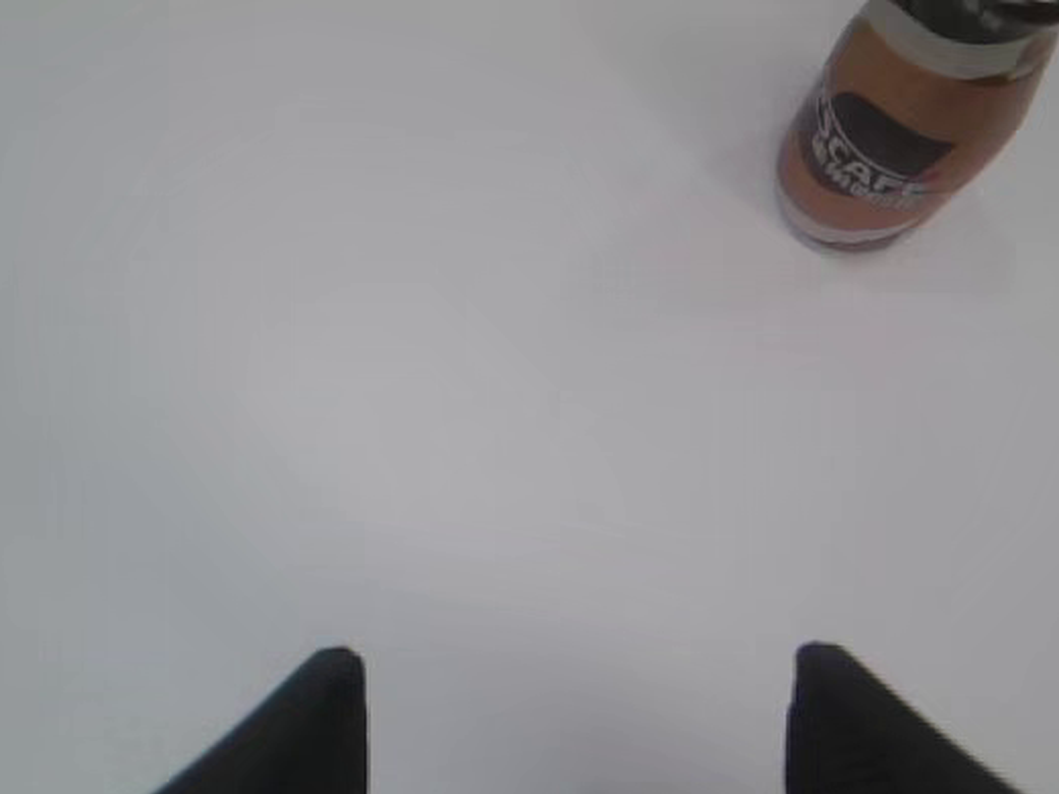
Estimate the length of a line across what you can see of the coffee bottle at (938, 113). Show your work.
Physical size ~ 5.3 cm
Edge pixels: (833, 51), (1001, 151)
Size in the image = sqrt((1001 - 833)**2 + (151 - 51)**2) = 196 px
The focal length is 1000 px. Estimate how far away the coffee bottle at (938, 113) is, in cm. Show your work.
Depth = focal length * physical size / size in the image = 1000 * 5.3 / 196 = 27.0 cm
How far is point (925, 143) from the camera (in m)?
0.269
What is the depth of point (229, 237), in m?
0.342
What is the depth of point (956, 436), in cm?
34.3
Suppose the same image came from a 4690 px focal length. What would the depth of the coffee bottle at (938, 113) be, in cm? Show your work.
Depth = focal length * physical size / size in the image = 4690 * 5.3 / 196 = 126.8 cm
